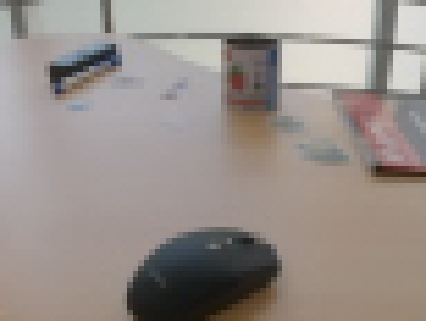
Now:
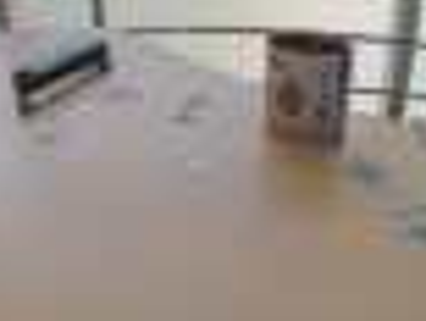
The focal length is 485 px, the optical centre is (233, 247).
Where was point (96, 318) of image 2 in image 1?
[108, 195]
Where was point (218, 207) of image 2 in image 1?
[185, 143]
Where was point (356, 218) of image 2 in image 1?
[273, 148]
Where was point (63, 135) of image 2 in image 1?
[86, 107]
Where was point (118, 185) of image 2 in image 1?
[124, 133]
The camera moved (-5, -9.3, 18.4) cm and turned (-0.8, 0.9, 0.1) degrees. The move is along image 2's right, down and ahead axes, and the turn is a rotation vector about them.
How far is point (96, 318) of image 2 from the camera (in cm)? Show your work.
Same point in image 1: (108, 195)
Lens distortion: too large to triangulate
Depth ≈ 25.3 cm
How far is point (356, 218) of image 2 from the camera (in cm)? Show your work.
Same point in image 1: (273, 148)
Lens distortion: small
With the camera's turn undone = (273, 148) rotated by (0.8, -0.9, -0.1) degrees = (265, 141)
Disparity in x = 265 - 356 = -91 px
Pixels from centre = 265 - 233 = 32 px
Depth = (focal length × move right - pixels from centre × move ahead) / disparity = (485 × (-5) - 32 × 18.4) / (-91) = (-2425 - 588.8) / (-91) = -3013.8 / (-91) = 33.1 cm
